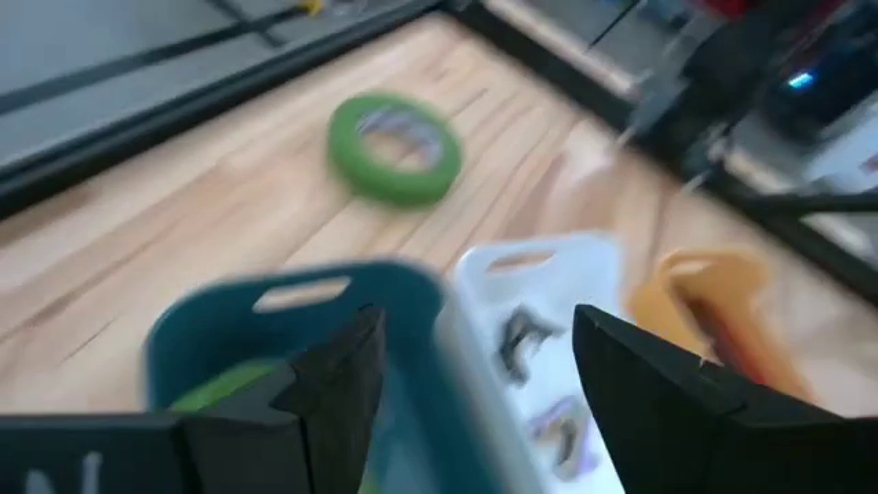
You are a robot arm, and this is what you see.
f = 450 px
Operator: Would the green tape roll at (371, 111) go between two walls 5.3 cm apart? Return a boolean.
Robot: false
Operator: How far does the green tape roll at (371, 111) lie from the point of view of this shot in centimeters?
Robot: 40.4
